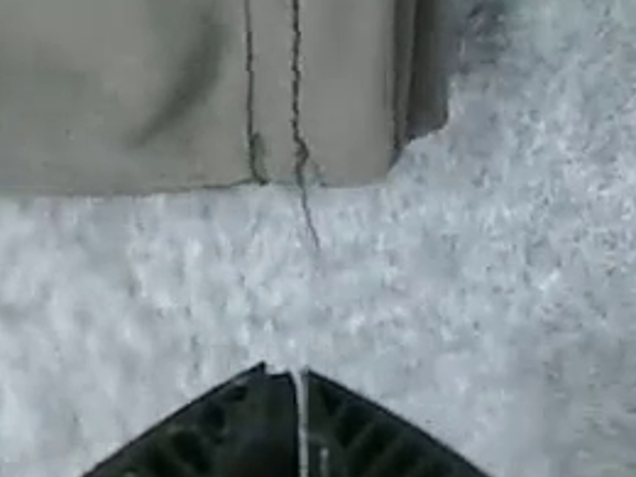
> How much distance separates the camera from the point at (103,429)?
roughly 18.2 centimetres
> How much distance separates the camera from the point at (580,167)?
roughly 16.6 centimetres
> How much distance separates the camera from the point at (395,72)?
roughly 14.6 centimetres
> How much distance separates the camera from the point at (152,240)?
roughly 17.1 centimetres
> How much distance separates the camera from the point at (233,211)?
roughly 16.9 centimetres
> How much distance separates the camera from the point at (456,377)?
roughly 17.9 centimetres
